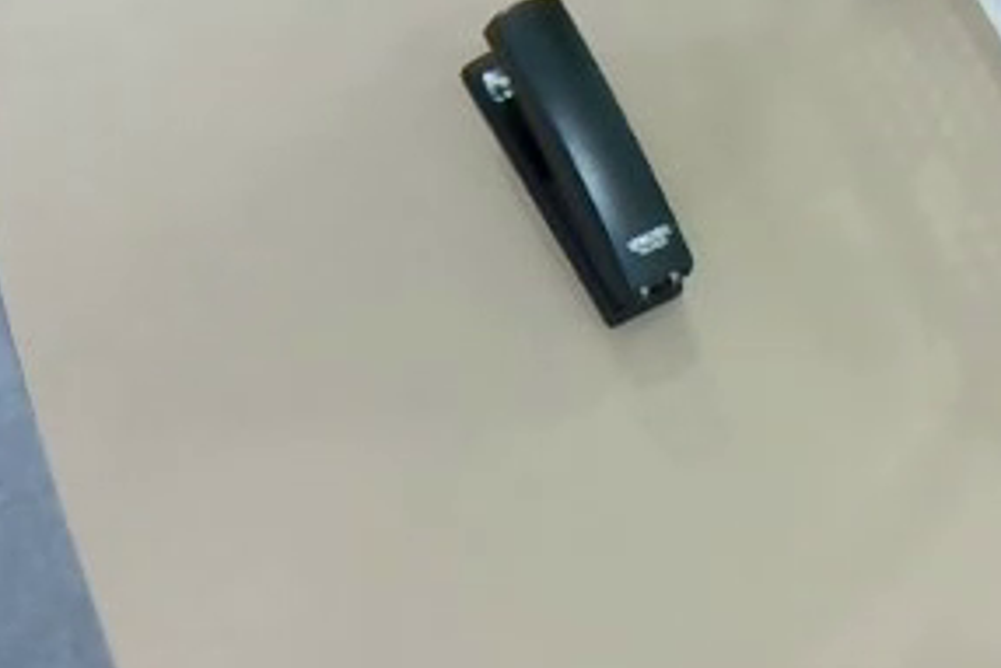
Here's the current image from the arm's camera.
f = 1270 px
Q: How much does the stapler measure along its longest side (centimeters)?
A: Approximately 12.0 cm
Q: Need depth of the stapler from the camera. [centimeters]
A: Approximately 43.4 cm
